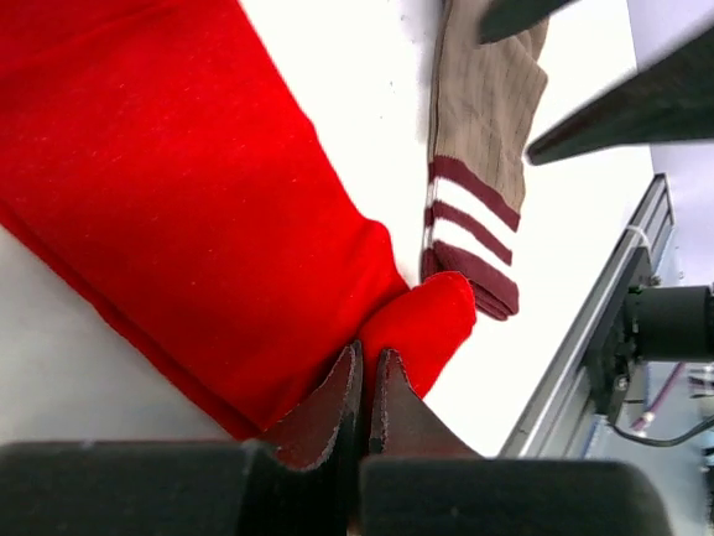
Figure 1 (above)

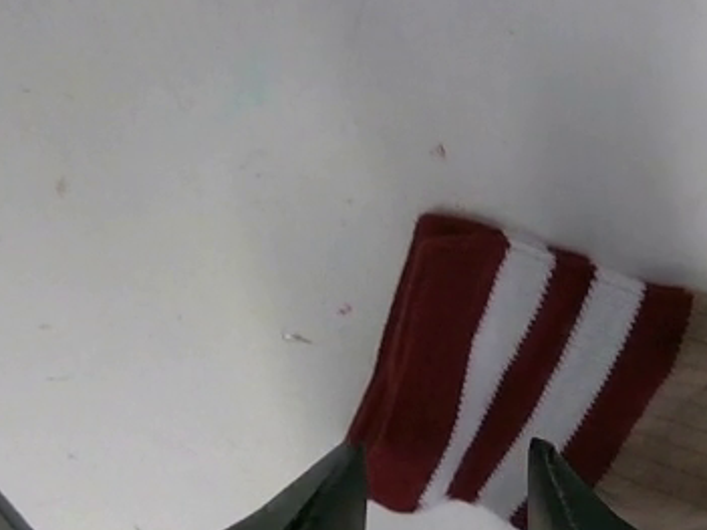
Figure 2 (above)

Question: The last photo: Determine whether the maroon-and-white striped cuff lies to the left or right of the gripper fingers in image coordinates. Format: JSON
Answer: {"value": "right"}

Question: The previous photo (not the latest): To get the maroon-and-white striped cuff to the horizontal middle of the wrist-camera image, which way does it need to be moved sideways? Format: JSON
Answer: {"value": "left"}

